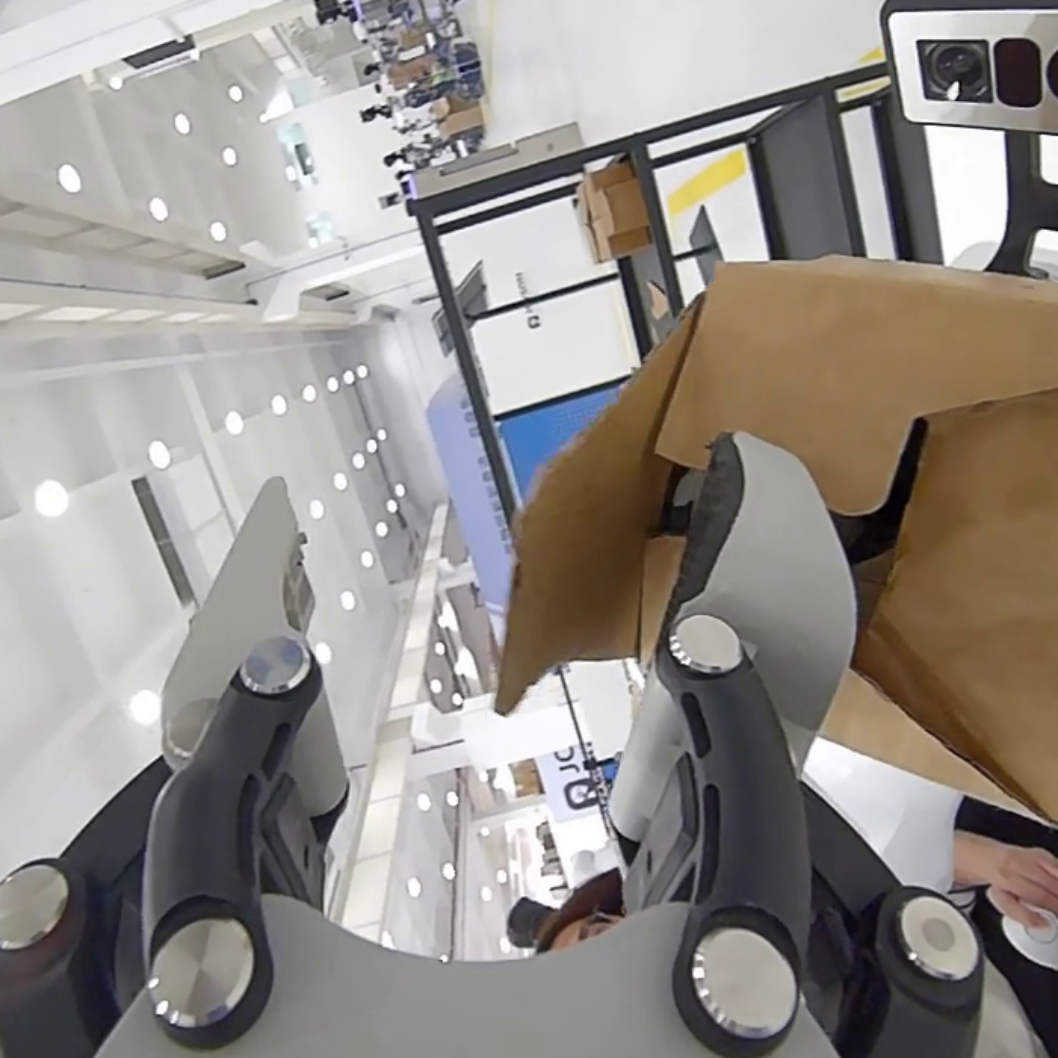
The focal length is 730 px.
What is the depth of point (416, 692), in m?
5.509
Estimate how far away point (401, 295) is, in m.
6.115
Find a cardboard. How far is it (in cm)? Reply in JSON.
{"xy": [615, 219], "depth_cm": 135.8}
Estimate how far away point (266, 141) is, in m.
5.634
